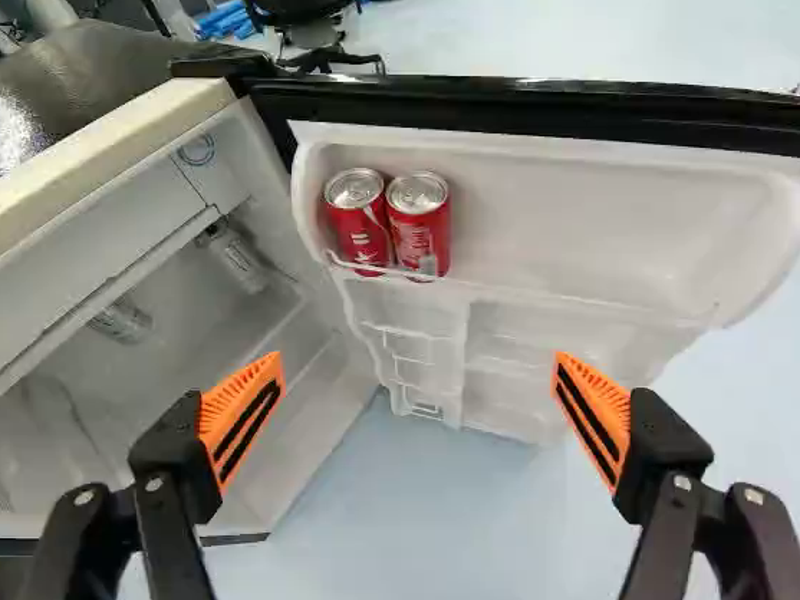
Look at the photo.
Operator: Would the nearer-to-hinge can go between two walls 3 cm apart? (Y/N)
Robot: N
Operator: Please tell me how long the nearer-to-hinge can is. (in centimetres) Roughly is fine. Just the number.
Robot: 9
Operator: Could you estimate how far the door is from the camera? (in centimetres) Roughly is fine. Just the number.
Robot: 31
